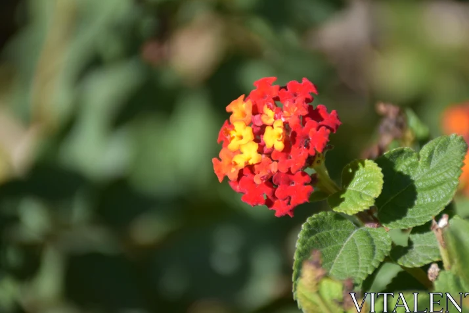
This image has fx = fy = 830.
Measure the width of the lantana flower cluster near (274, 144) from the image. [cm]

3.0 cm

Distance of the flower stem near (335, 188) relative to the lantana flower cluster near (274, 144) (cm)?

2.1 cm

